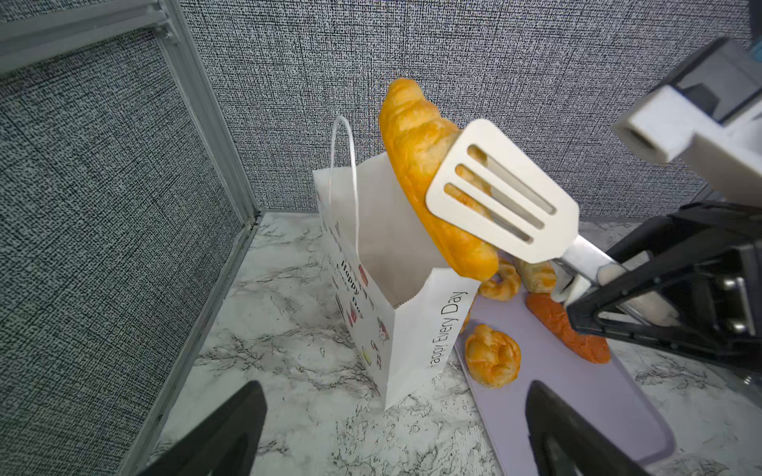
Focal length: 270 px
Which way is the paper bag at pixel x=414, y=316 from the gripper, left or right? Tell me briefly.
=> Going by the photo, right.
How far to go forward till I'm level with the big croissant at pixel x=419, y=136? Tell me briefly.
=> Still 0.106 m.
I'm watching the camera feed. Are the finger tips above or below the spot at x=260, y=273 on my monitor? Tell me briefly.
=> In the frame, the finger tips are below the spot at x=260, y=273.
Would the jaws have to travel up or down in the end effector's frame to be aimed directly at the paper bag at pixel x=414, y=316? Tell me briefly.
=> Move the gripper down.
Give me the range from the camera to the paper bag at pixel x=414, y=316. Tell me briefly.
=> The depth is 0.264 m.
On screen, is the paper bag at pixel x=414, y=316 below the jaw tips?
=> No.
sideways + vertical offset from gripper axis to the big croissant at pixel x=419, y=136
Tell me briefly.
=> Go 0.018 m right and 0.070 m up.
